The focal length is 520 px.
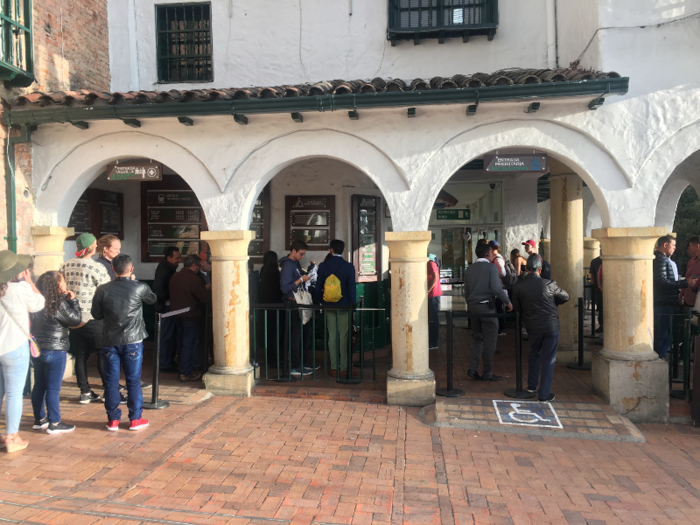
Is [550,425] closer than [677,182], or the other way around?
[550,425]

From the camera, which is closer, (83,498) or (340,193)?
(83,498)

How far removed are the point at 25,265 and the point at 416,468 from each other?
414 centimetres

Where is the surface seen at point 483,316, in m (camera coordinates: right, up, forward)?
(1.68, -0.68, 6.50)

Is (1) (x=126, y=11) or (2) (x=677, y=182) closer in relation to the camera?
(1) (x=126, y=11)

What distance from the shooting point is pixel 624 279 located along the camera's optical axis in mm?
6301

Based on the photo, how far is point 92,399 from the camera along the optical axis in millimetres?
6367

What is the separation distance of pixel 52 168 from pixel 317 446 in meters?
5.22

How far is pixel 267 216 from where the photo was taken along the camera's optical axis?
9.11 metres

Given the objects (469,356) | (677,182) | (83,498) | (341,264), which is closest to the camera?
(83,498)

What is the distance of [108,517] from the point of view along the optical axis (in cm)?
377

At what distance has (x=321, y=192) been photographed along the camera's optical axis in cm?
907

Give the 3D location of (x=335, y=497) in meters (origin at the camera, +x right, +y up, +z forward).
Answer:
(-0.12, -1.88, 4.12)

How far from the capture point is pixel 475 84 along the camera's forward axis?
614cm

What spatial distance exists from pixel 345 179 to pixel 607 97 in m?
4.32

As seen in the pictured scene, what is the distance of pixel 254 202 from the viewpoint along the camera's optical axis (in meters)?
7.08

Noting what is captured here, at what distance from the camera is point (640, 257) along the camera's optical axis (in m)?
6.26

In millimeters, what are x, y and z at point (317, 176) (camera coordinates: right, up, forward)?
(-570, 1508, 9055)

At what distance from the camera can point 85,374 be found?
6297 millimetres

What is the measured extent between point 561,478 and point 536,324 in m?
2.13

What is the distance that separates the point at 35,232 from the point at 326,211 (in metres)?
4.40

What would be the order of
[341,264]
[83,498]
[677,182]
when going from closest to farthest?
[83,498] → [341,264] → [677,182]

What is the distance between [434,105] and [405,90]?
40 centimetres
